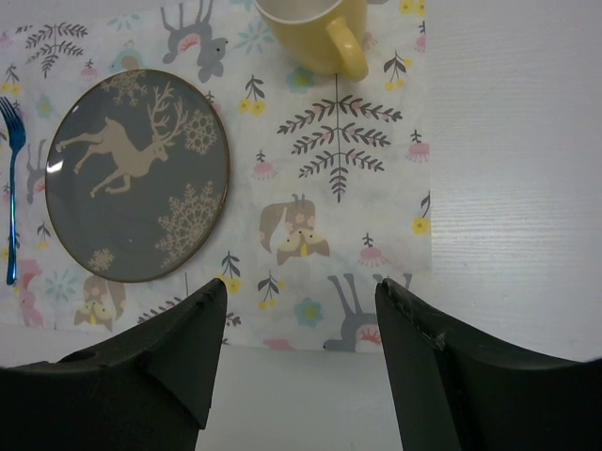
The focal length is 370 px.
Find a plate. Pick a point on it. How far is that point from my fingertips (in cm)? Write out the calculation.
Where the fingertips would meet: pixel (300, 286), depth ≈ 14.9 cm
Plate: pixel (138, 163), depth ≈ 37.7 cm
Forward = object depth − fingertip depth = 37.7 − 14.9 = 22.8 cm
Right of the fingertips ≈ -16.9 cm
Down from the fingertips ≈ -8.9 cm
Distance = √(forward² + right² + down²) = √(22.8² + (-16.9)² + (-8.9)²) = 29.7 cm
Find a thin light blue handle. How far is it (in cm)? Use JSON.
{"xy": [11, 274], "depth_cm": 41.5}
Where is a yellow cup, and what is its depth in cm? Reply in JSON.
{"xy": [321, 32], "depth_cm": 25.3}
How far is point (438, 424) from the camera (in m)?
0.083
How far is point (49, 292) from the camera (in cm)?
40.2
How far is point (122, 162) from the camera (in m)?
0.382
